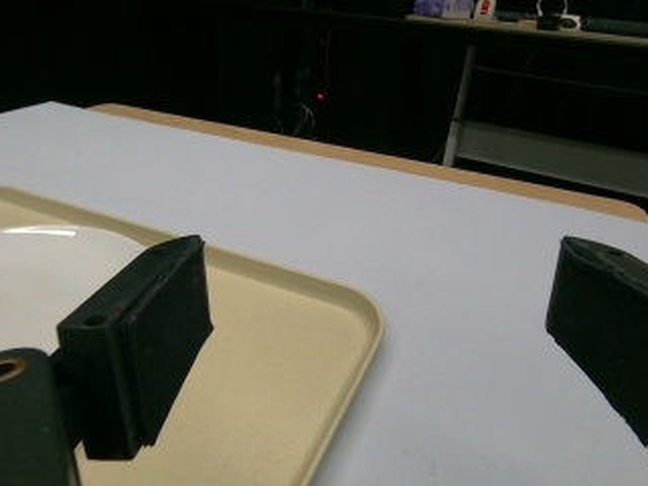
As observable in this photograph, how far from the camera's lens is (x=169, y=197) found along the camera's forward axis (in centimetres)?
40.7

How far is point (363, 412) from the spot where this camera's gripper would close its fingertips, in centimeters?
13.1

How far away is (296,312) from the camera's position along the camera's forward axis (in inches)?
10.74

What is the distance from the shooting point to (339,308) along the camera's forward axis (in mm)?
276

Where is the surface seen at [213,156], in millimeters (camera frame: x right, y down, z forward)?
(-122, -95, 492)

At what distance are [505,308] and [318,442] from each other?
15.8 centimetres

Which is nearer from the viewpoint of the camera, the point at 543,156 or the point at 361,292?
the point at 361,292

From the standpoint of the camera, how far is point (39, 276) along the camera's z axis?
0.30 meters

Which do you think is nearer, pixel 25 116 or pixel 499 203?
pixel 499 203

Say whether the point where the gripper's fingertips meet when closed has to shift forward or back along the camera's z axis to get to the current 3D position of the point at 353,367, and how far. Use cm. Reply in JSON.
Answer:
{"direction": "forward", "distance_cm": 12.4}

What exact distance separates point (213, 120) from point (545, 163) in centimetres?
122.3

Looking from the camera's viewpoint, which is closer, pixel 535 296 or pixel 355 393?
pixel 355 393

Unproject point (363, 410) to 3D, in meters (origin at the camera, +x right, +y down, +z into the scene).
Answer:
(0.020, 0.083, 0.219)

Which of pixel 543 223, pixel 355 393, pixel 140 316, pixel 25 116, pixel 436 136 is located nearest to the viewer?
pixel 140 316

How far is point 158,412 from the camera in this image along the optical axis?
3.01 inches

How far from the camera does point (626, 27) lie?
1.15 m

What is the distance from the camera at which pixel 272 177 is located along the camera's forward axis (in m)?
0.45

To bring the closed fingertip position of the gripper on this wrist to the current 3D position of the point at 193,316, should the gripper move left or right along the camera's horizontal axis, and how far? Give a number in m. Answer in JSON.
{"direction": "left", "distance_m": 0.040}

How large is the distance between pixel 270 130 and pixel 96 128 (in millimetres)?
1145

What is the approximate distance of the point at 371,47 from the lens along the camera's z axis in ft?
5.52

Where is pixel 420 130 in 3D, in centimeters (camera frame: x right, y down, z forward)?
(39.5, -46.0, 178.7)

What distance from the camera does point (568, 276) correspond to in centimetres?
9.2

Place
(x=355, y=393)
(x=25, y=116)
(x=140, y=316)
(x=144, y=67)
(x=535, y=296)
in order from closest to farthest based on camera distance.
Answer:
(x=140, y=316) < (x=355, y=393) < (x=535, y=296) < (x=25, y=116) < (x=144, y=67)

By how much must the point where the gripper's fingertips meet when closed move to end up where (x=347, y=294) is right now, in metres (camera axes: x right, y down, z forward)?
(0.002, 0.026, 0.163)

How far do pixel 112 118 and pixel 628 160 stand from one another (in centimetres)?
157.3

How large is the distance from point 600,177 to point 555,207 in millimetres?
1343

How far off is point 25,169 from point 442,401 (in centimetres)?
45.1
